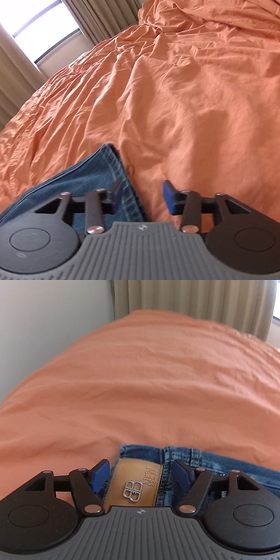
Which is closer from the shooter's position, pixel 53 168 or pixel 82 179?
pixel 82 179

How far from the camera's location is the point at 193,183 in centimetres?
14.8

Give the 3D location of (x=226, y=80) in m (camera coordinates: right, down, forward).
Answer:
(0.135, -0.096, 0.216)

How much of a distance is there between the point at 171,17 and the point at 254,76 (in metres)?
0.451

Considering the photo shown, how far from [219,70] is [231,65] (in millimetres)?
26

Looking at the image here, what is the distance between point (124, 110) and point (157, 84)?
78mm

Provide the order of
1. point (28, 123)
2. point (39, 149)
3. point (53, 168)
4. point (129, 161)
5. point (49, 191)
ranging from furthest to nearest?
point (28, 123), point (39, 149), point (53, 168), point (49, 191), point (129, 161)

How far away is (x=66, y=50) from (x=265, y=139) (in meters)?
1.761

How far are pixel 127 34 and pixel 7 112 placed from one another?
1.424 metres

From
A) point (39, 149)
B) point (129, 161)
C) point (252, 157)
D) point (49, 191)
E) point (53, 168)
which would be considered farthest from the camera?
point (39, 149)

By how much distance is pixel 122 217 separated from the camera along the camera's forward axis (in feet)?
0.541

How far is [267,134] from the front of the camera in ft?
0.460

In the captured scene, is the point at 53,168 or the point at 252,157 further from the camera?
the point at 53,168

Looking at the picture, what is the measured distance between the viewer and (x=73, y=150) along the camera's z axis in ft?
0.940

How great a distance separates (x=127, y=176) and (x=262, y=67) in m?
0.278

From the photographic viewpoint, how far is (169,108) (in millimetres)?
230

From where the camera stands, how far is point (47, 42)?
1284 mm

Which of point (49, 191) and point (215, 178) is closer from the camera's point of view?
point (215, 178)

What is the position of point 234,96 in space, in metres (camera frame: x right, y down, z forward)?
(0.130, -0.062, 0.191)

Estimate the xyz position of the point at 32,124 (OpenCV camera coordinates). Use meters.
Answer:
(-0.423, -0.063, 0.532)

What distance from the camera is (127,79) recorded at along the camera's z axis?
0.355 m

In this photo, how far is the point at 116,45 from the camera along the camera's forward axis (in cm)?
59.0

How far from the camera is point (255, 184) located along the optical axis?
0.399 ft
